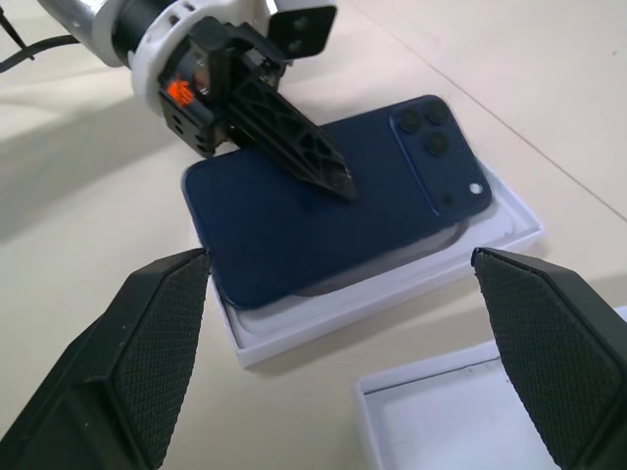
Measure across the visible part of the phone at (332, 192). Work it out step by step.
Real size: about 15.0 cm
Endpoints: (203, 245), (464, 139)
Size in pixels = sqrt((464 - 203)^2 + (245 - 139)^2) = 282 px
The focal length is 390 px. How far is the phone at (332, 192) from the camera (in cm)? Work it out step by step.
Distance from the camera = focal length * real size / size in pixels = 390 * 15.0 / 282 = 20.7 cm
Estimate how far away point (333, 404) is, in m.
0.170
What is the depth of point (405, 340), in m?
0.187
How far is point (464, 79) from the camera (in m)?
0.315
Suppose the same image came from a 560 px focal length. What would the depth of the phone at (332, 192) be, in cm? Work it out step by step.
Distance from the camera = focal length * real size / size in pixels = 560 * 15.0 / 282 = 29.8 cm
